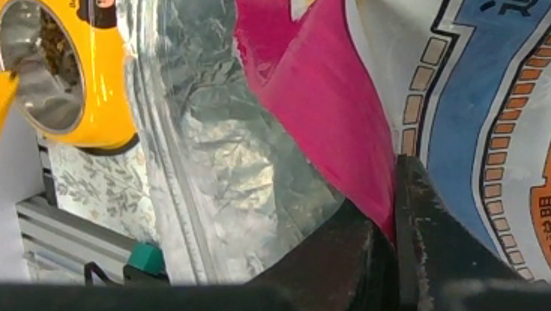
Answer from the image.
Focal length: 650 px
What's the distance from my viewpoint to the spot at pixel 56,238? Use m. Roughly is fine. Approx. 0.88 m.
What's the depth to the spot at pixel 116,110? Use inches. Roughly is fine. Approx. 26 in.
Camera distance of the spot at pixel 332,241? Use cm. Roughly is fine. Approx. 10 cm.
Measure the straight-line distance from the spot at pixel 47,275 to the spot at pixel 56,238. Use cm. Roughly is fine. Approx. 8 cm.
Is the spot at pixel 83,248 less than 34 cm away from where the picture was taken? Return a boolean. False
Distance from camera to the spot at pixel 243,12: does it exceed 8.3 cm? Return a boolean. True
